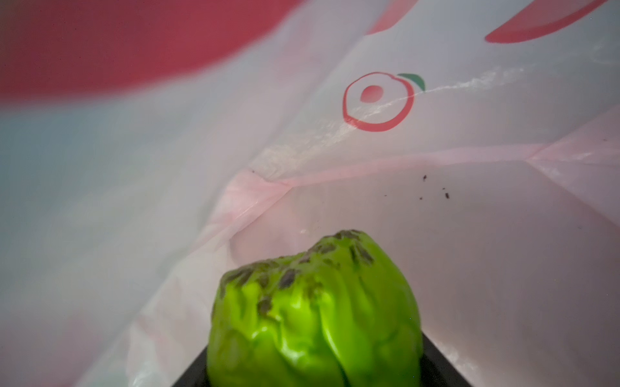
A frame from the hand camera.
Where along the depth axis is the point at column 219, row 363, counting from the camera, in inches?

About 2.4 in from the camera.

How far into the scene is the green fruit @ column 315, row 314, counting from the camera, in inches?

Roughly 2.3 in.

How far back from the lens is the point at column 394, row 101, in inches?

Approximately 7.8 in.

